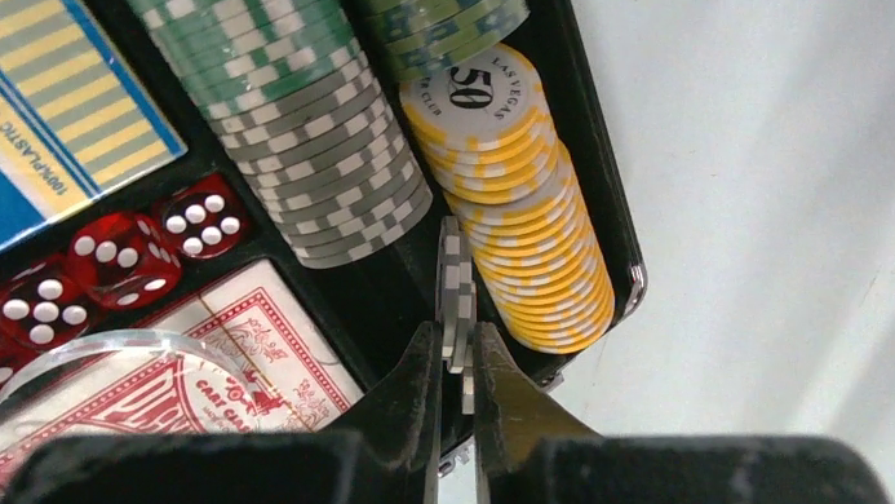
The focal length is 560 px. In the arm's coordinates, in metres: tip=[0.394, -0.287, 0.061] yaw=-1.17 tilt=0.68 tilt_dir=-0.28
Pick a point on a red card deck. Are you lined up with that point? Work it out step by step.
Red card deck: at (253, 332)
Where the gripper would land if lowered vertically: (403, 280)
Error right in the picture ~ -0.049 m
Error up in the picture ~ 0.000 m
Picture right, in the arm's axes = (cos(yaw), sin(yaw)) = (cos(-1.17), sin(-1.17)) = (0.390, -0.921)
Picture up, in the arm's axes = (-sin(yaw), cos(yaw)) = (0.921, 0.390)
Move = error right * picture right + error up * picture up = -0.049 * (0.390, -0.921) + 0.000 * (0.921, 0.390) = (-0.019, 0.045) m
New position = tip + move = (0.394, -0.287) + (-0.019, 0.045) = (0.375, -0.242) m
Distance to move = sqrt((-0.019)**2 + 0.045**2) = 0.049 m
Lined up (within 0.02 m)? 0.049 >= 0.02, so no
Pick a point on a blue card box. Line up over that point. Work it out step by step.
Blue card box: at (35, 74)
Where the gripper would land if lowered vertically: (403, 280)
Error right in the picture ~ -0.082 m
Error up in the picture ~ 0.067 m
Picture right, in the arm's axes = (cos(yaw), sin(yaw)) = (cos(-1.17), sin(-1.17)) = (0.390, -0.921)
Picture up, in the arm's axes = (-sin(yaw), cos(yaw)) = (0.921, 0.390)
Move = error right * picture right + error up * picture up = -0.082 * (0.390, -0.921) + 0.067 * (0.921, 0.390) = (0.030, 0.102) m
New position = tip + move = (0.394, -0.287) + (0.030, 0.102) = (0.424, -0.185) m
Distance to move = sqrt(0.030**2 + 0.102**2) = 0.106 m
Already lined up (within 0.02 m)? 0.106 >= 0.02, so no
